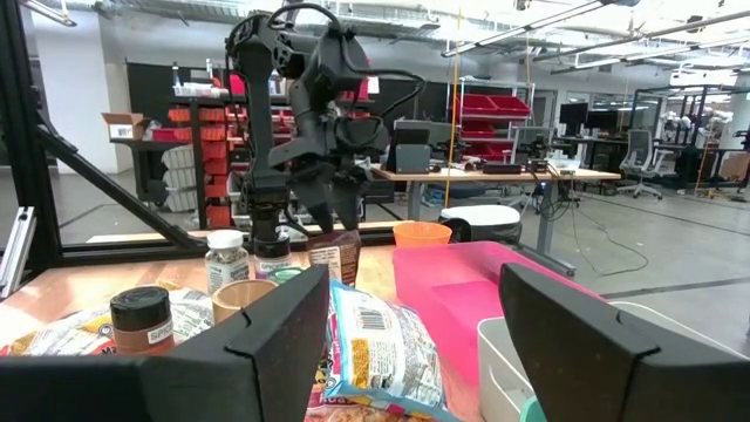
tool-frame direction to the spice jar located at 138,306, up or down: down
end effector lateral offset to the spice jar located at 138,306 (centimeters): left 21.1
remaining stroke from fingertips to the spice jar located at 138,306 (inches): 6.7
